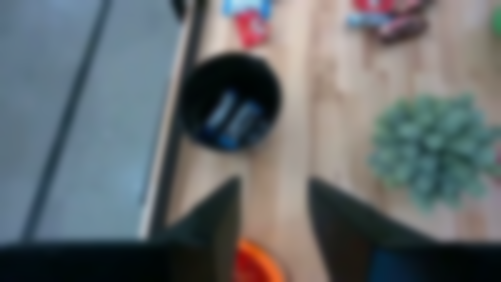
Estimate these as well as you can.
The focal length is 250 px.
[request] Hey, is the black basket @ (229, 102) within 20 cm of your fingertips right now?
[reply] No
